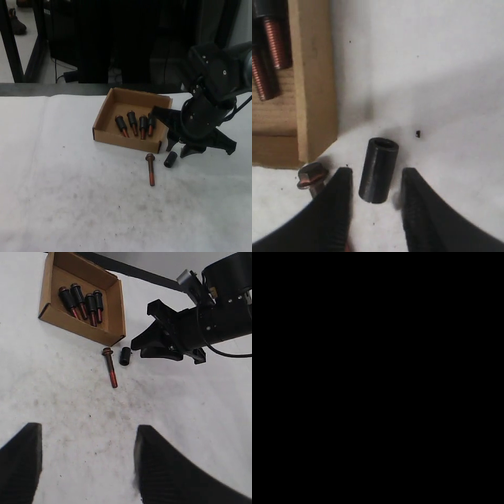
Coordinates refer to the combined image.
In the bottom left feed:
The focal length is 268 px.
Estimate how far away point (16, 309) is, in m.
0.43
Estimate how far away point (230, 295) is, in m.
0.35
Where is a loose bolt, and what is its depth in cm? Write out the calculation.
Location: (110, 366)
Endpoints: (106, 347), (112, 387)
Apparent span = sqrt((112 - 106)^2 + (387 - 347)^2) = 40 px
Actual span ≈ 7.2 cm
Depth = focal length * actual span / apparent span = 268 * 7.2 / 40 = 48.2 cm
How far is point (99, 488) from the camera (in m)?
0.36
